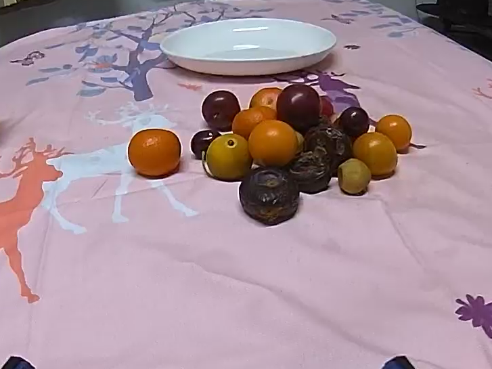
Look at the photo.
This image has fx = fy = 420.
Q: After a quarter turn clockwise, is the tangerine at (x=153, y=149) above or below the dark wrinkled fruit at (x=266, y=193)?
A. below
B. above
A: B
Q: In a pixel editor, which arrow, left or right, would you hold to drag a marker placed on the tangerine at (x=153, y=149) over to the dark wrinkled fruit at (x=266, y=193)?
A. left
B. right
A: B
